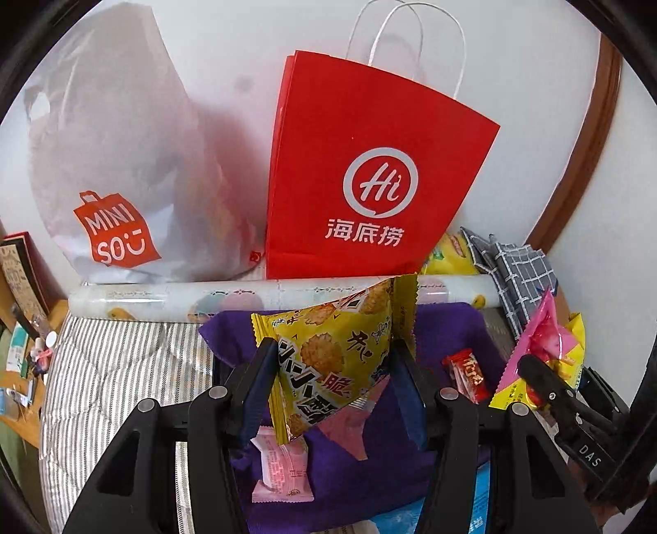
1. Any idea how far the spot at pixel [267, 177] is from the spot at pixel [451, 140] (centimetres)?
Approx. 24.7 cm.
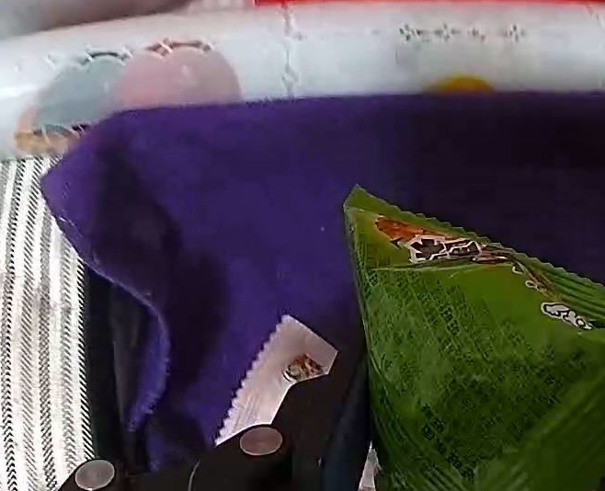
2. Any idea how far the spot at pixel [146, 485] is from the spot at pixel [177, 95] (centimetres)?
Approx. 12.6 cm.
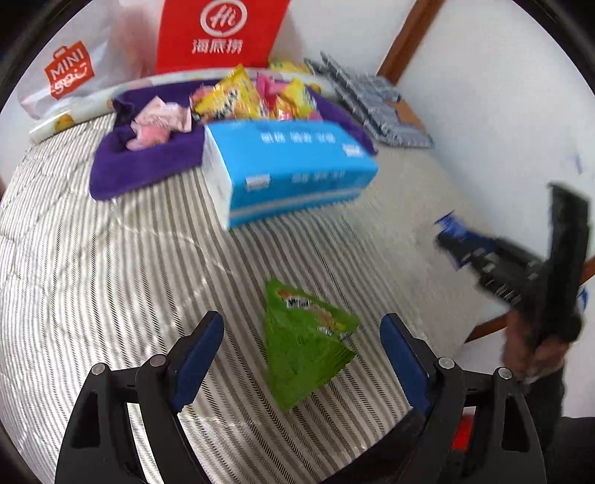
3. Any idea how far the spot at pixel [363, 298] is from the spot at pixel [340, 260] (centimetres)?
Approx. 4.1 cm.
